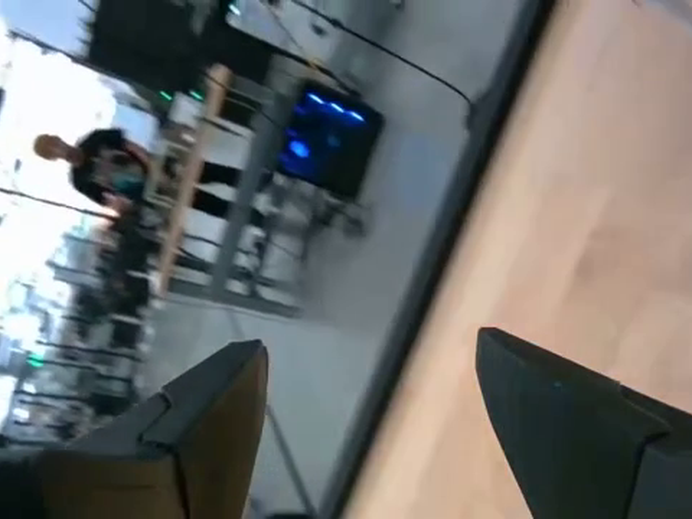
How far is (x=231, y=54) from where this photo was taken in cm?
256.9

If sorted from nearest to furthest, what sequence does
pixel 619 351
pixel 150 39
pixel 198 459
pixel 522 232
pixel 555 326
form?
pixel 198 459
pixel 619 351
pixel 555 326
pixel 522 232
pixel 150 39

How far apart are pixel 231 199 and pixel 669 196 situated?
258.3cm

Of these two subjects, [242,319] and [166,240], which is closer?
[166,240]

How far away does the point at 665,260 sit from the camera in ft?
0.84

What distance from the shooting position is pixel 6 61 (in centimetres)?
262.7

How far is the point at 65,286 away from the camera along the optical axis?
12.097ft

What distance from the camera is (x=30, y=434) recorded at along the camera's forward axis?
4.17 m

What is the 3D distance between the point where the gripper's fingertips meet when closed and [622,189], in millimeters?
249

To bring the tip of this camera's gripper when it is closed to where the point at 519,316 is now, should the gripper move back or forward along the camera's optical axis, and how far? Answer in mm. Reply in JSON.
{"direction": "forward", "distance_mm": 219}

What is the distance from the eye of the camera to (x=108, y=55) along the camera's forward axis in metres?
2.45

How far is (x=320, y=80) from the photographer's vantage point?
2828mm

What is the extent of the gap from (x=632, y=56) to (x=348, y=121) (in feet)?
7.13

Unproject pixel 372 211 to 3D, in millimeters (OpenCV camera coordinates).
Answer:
(129, -240, 2338)

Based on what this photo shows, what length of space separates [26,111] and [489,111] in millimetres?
3180

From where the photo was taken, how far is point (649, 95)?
289 mm

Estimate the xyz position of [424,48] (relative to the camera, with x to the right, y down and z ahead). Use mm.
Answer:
(376, -1019, 2273)

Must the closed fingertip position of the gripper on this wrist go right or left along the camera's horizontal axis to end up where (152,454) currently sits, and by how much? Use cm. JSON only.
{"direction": "left", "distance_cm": 2.8}

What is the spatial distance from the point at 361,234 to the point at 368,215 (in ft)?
0.33

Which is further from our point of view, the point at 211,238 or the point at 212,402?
the point at 211,238

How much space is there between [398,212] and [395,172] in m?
0.23

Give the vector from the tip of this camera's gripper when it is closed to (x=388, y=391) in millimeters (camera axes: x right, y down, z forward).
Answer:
(34, 100, 318)

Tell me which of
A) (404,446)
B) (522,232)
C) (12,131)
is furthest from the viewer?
(12,131)

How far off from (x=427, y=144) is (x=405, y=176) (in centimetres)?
17.3

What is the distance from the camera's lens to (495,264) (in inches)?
14.27

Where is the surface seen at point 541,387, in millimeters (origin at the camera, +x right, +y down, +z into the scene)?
(33, 22, 80)
